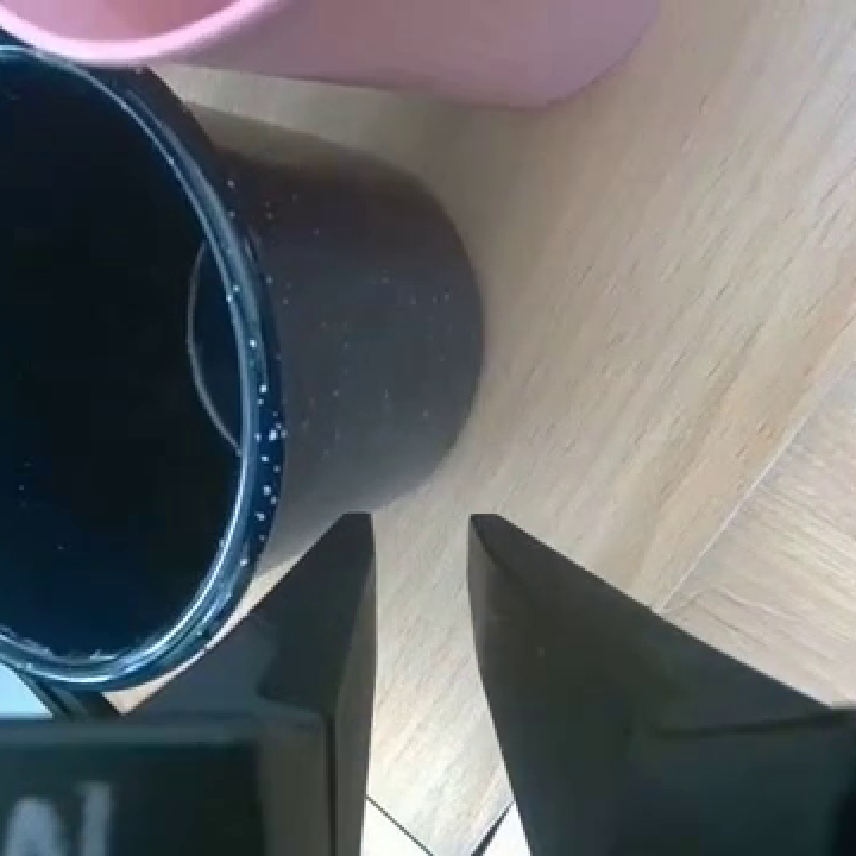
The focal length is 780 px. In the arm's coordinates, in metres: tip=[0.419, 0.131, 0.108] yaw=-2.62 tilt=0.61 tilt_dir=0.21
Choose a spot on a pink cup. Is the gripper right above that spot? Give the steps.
Pink cup: pixel (491, 51)
Spot straight below the gripper: (595, 460)
Offset right in the image ≈ -0.004 m
Offset up in the image ≈ 0.074 m
Image right, in the arm's axes = (cos(yaw), sin(yaw)) = (cos(-2.62), sin(-2.62)) = (-0.867, -0.498)
Image up, in the arm's axes = (-sin(yaw), cos(yaw)) = (0.498, -0.867)
Move = offset right × image right + offset up × image up = -0.004 × (-0.867, -0.498) + 0.074 × (0.498, -0.867) = (0.040, -0.062) m
New position = tip + move = (0.419, 0.131) + (0.040, -0.062) = (0.459, 0.069) m
Length of the move = √(0.040² + (-0.062)²) = 0.074 m
Lined up (within 0.02 m)? 0.074 ≥ 0.02, so no
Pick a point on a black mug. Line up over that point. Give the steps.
Black mug: pixel (158, 317)
Spot straight below the gripper: (595, 460)
Offset right in the image ≈ -0.097 m
Offset up in the image ≈ 0.030 m
Image right, in the arm's axes = (cos(yaw), sin(yaw)) = (cos(-2.62), sin(-2.62)) = (-0.867, -0.498)
Image up, in the arm's axes = (-sin(yaw), cos(yaw)) = (0.498, -0.867)
Move = offset right × image right + offset up × image up = -0.097 × (-0.867, -0.498) + 0.030 × (0.498, -0.867) = (0.099, 0.022) m
New position = tip + move = (0.419, 0.131) + (0.099, 0.022) = (0.518, 0.153) m
Length of the move = √(0.099² + 0.022²) = 0.101 m
Lined up before the move (within 0.02 m)? 0.101 ≥ 0.02, so no
